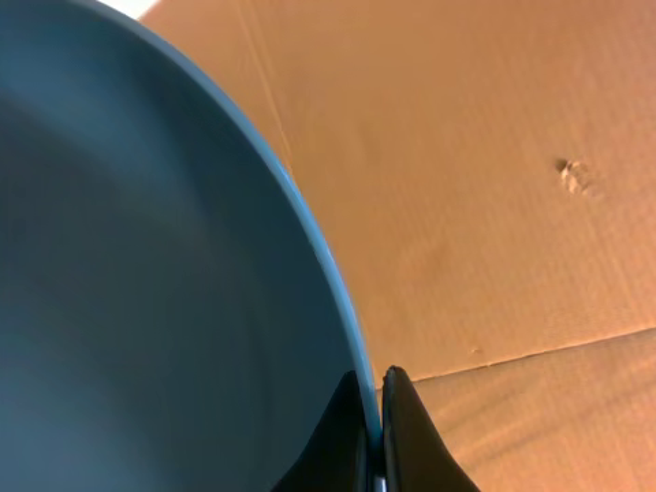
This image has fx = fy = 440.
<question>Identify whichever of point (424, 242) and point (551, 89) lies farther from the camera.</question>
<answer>Point (424, 242)</answer>
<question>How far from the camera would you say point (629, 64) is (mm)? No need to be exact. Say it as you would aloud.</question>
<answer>Two hundred fifty-six millimetres</answer>
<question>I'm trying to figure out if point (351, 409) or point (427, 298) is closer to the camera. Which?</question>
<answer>Point (351, 409)</answer>
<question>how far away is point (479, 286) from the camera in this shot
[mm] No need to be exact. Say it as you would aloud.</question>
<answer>Three hundred fifteen millimetres</answer>
